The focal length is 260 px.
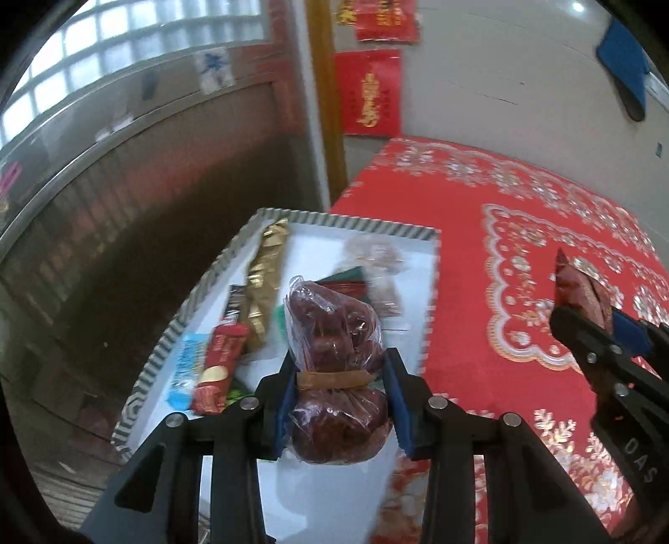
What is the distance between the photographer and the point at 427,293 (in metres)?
0.25

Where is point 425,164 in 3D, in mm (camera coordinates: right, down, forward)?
(171, -250, 457)

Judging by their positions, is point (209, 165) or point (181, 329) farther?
point (209, 165)

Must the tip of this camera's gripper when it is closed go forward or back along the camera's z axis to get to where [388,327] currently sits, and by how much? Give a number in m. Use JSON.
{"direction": "forward", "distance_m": 0.081}

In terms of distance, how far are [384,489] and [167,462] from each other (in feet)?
0.52

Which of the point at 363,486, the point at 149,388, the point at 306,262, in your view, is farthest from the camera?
the point at 306,262

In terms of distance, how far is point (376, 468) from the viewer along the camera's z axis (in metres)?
0.15

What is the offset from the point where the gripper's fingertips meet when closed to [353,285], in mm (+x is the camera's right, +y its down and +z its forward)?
(11, -37, 72)

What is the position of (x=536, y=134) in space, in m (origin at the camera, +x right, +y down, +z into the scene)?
(0.509, -0.398, 0.428)

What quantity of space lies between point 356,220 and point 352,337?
206 mm

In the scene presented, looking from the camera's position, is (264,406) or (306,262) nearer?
(264,406)

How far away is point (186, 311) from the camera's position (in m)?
0.22

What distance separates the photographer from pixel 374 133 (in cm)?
61.3

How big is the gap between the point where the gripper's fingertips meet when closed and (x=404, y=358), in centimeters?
9.4

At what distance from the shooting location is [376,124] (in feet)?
1.94

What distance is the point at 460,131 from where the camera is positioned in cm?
52.8

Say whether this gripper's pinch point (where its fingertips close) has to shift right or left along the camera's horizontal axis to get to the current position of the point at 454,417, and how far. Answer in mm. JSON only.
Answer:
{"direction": "right", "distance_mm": 36}

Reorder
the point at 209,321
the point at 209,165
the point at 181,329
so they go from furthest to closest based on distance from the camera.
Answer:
the point at 209,165 → the point at 209,321 → the point at 181,329

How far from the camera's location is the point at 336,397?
0.08m

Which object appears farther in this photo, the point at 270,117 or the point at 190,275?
the point at 270,117

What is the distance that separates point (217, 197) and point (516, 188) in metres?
0.58

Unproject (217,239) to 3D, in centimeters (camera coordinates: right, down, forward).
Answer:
(-23.1, -9.2, 43.7)

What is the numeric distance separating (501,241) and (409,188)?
0.17 m

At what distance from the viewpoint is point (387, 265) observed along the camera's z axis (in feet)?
0.81

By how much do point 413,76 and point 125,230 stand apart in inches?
27.33

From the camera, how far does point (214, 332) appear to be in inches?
8.22

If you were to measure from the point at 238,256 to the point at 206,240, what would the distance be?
7.08 inches
